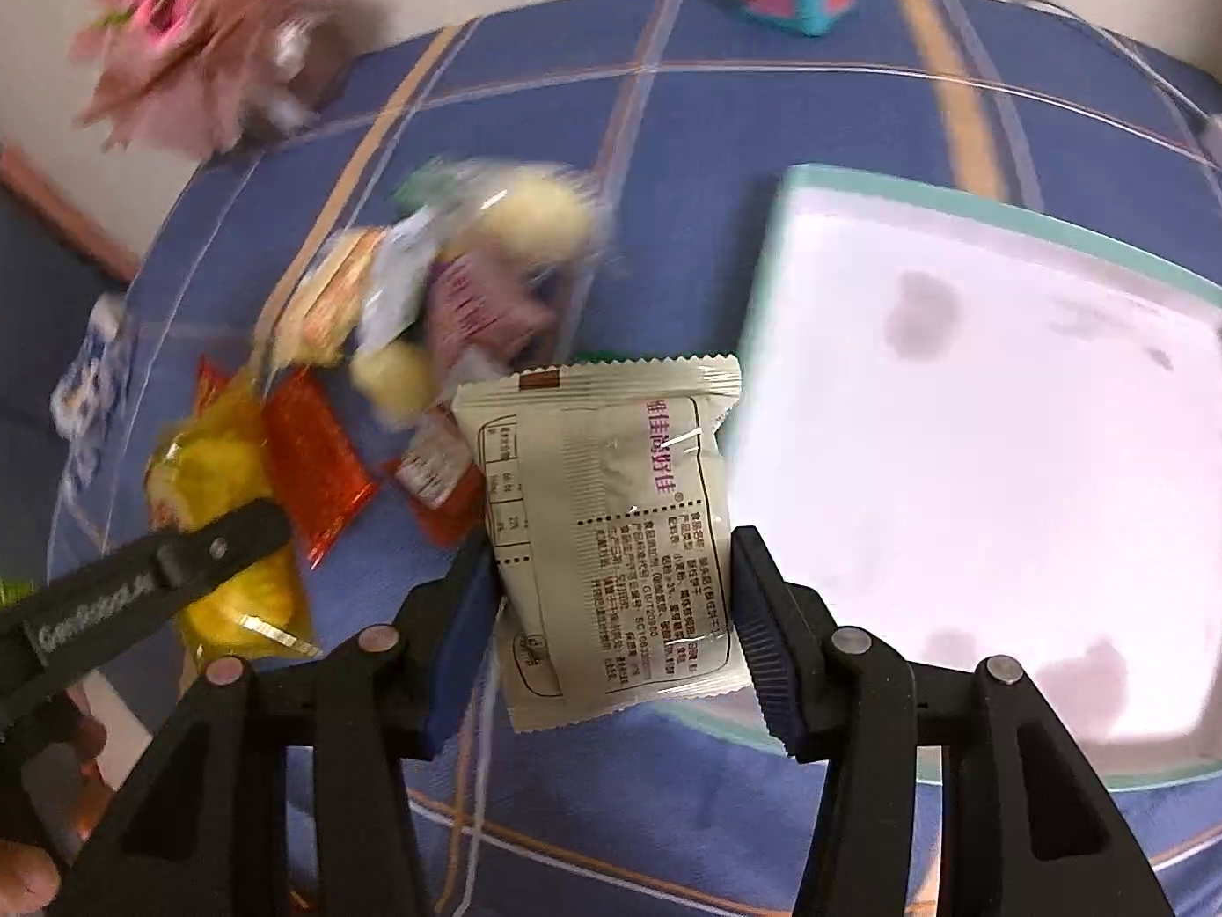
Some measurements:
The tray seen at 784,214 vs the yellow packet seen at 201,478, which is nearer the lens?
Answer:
That's the yellow packet.
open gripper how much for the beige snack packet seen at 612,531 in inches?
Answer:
Probably around 1.8 in.
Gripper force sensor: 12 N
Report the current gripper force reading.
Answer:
The gripper force sensor reads 12 N.
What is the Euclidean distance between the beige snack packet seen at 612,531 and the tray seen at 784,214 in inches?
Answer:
Best guess: 6.5 in.
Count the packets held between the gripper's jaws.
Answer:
One packet
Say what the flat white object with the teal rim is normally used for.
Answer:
Holding or carrying items
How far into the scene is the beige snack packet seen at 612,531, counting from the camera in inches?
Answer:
Roughly 3.9 in from the viewpoint.
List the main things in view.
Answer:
There is a beige packet in a black gripper, a white tray with a teal rim, a pile of colourful wrapped snacks, a pink flower-like decoration and a blue checked cloth.
